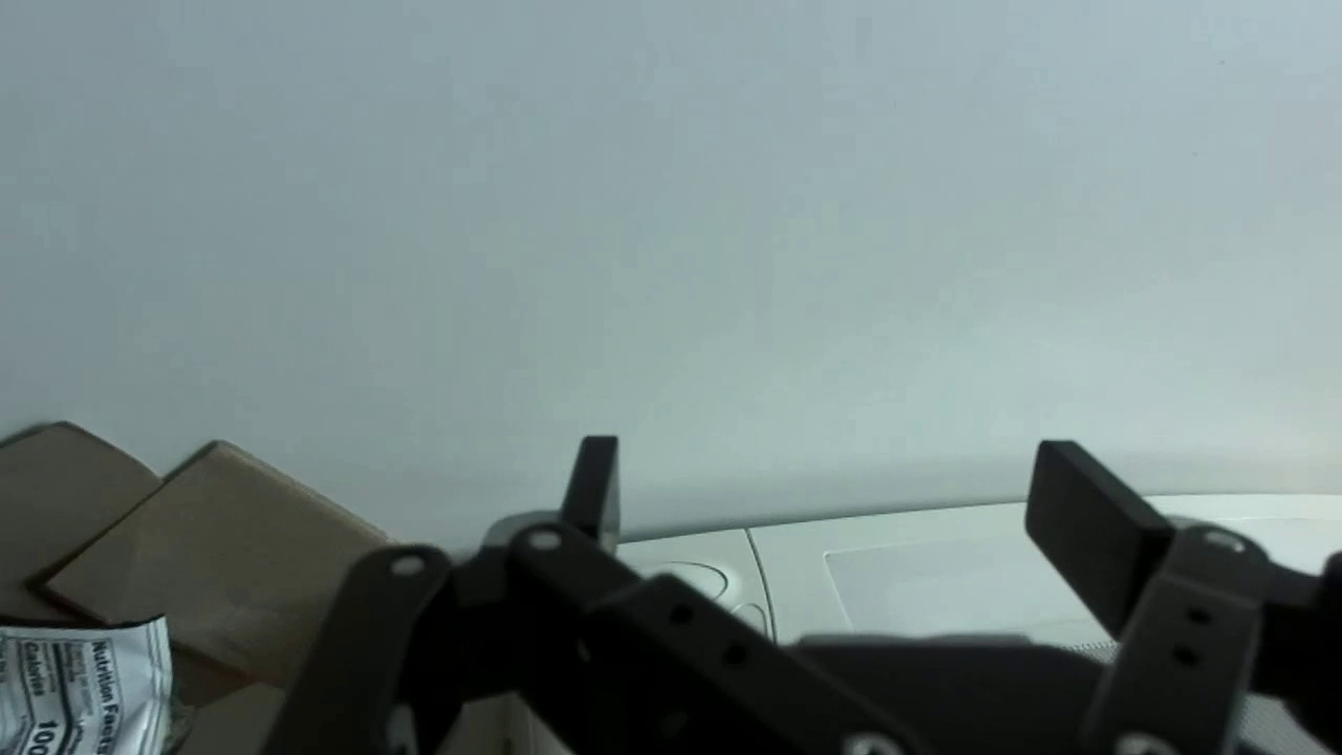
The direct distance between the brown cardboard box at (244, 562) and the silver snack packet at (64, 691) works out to 2.8 in.
